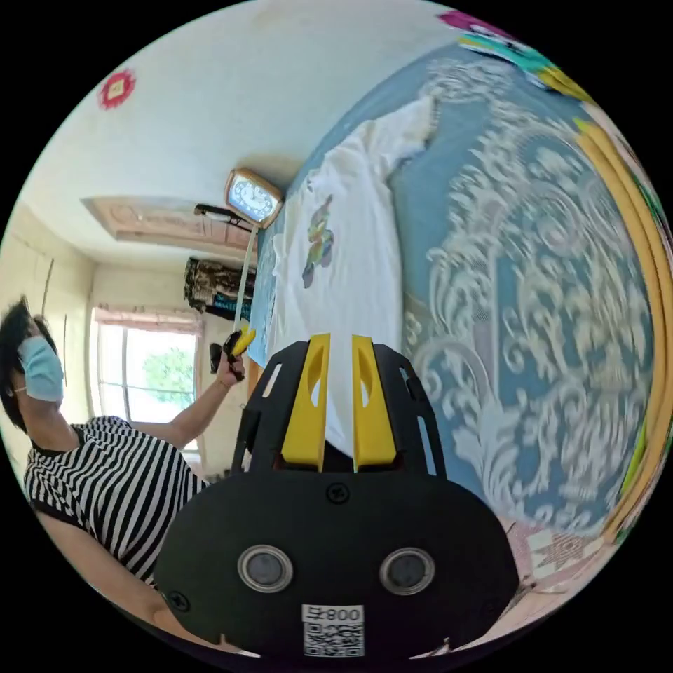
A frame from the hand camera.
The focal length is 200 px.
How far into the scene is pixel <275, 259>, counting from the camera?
Approx. 3 feet
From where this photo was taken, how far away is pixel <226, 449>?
Approx. 11 feet
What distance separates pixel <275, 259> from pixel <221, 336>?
Approx. 9 feet
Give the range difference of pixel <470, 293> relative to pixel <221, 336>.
Approx. -10 feet
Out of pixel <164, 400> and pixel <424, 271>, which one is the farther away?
Pixel <164, 400>
